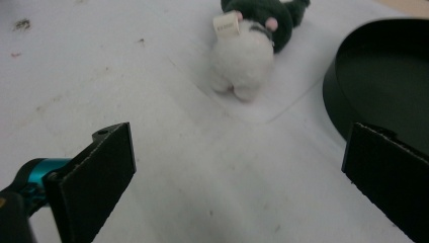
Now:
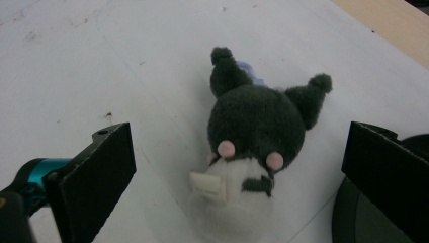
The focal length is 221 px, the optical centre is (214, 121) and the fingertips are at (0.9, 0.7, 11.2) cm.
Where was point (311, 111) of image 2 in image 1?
[296, 16]
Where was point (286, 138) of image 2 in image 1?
[279, 16]
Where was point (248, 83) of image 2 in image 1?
out of view
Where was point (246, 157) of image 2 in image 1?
[251, 20]
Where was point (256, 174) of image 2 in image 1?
[259, 26]
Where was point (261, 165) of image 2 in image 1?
[262, 25]
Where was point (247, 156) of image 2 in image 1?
[251, 20]
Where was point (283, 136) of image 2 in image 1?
[277, 14]
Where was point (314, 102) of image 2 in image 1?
[298, 8]
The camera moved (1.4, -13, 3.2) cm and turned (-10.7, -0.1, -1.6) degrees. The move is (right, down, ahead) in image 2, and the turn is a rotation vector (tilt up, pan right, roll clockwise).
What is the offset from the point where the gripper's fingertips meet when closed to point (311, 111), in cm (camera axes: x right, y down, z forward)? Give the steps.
Same point in image 1: (296, 16)
Lens distortion: small
Corrected for the turn = (296, 16) rotated by (10.7, 0.1, 1.6) degrees = (310, -38)
Disparity in y = -38 − 111 = -149 px
Pixels from centre = -38 − 121 = -159 px
Depth = (focal length × move down − pixels from centre × move ahead) / disparity = (221 × (-13) − (-159) × 3.2) / (-149) = (-2873 − (-508.8)) / (-149) = -2364.2 / (-149) = 15.9 cm
Right of the camera = (x − centre x) × depth / focal length = (311 − 214) × 15.9 / 221 = 7.0 cm
Down from the camera = (y − centre y) × depth / focal length = (111 − 121) × 15.9 / 221 = -0.7 cm
Offset = (right, down, depth) − fingertips = (7.0, -0.7, 15.9) − (0.9, 0.7, 11.2) = (6.1, -1.4, 4.7) cm
Between the fingers? no
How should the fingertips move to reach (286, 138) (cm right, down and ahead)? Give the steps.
Same point in image 1: (279, 16)
Lens distortion: small
Corrected for the turn = (279, 16) rotated by (10.7, 0.1, 1.6) degrees = (291, -38)
Disparity in y = -38 − 138 = -176 px
Pixels from centre = -38 − 121 = -159 px
Depth = (focal length × move down − pixels from centre × move ahead) / disparity = (221 × (-13) − (-159) × 3.2) / (-176) = (-2873 − (-508.8)) / (-176) = -2364.2 / (-176) = 13.4 cm
Right of the camera = (x − centre x) × depth / focal length = (286 − 214) × 13.4 / 221 = 4.4 cm
Down from the camera = (y − centre y) × depth / focal length = (138 − 121) × 13.4 / 221 = 1.0 cm
Offset = (right, down, depth) − fingertips = (4.4, 1.0, 13.4) − (0.9, 0.7, 11.2) = (3.5, 0.3, 2.2) cm
Between the fingers? no
